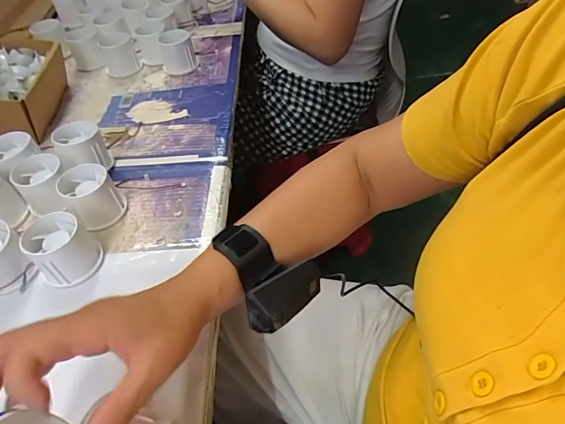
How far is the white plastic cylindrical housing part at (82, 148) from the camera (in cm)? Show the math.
Endpoints: (52, 132), (113, 164)
Real span ≈ 8.4 cm
Span in pixels = √((113 − 52)² + (164 − 132)²) = 69 px
Focal length ≈ 390 px
Distance from the camera = focal length × real span ÷ span in pixels = 390 × 8.4 ÷ 69 = 47.5 cm
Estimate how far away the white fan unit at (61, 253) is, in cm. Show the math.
Endpoints: (35, 219), (89, 277)
Real span ≈ 7.6 cm
Span in pixels = √((89 − 35)² + (277 − 219)²) = 79 px
Distance from the camera = focal length × real span ÷ span in pixels = 390 × 7.6 ÷ 79 = 37.5 cm
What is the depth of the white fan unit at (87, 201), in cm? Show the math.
Endpoints: (72, 167), (112, 225)
Real span ≈ 7.6 cm
Span in pixels = √((112 − 72)² + (225 − 167)²) = 70 px
Distance from the camera = focal length × real span ÷ span in pixels = 390 × 7.6 ÷ 70 = 42.3 cm
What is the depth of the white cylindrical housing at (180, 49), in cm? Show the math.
Endpoints: (172, 29), (181, 75)
Real span ≈ 7.5 cm
Span in pixels = √((181 − 172)² + (75 − 29)²) = 47 px
Distance from the camera = focal length × real span ÷ span in pixels = 390 × 7.5 ÷ 47 = 62.2 cm
